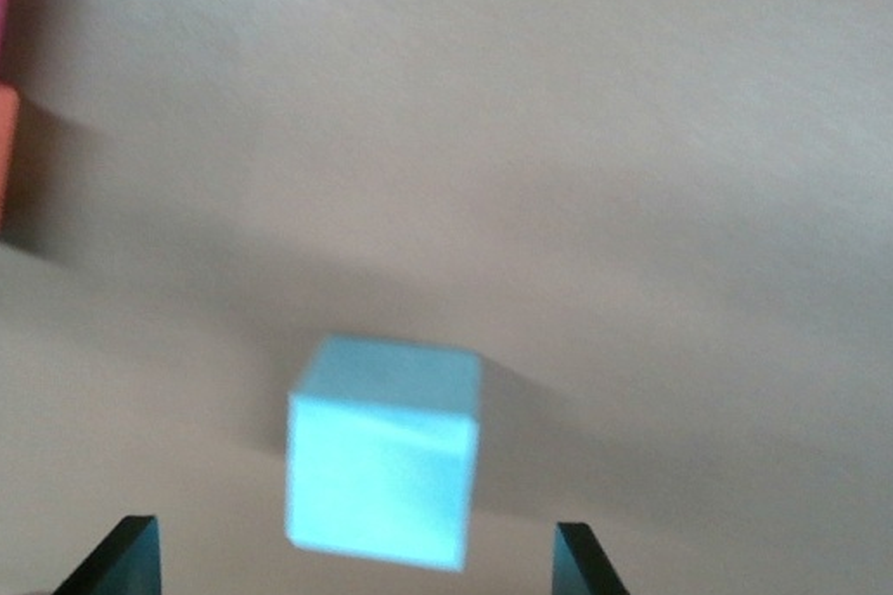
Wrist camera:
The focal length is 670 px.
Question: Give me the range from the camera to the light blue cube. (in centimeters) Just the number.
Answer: 22

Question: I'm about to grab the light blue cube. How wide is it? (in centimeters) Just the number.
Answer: 6

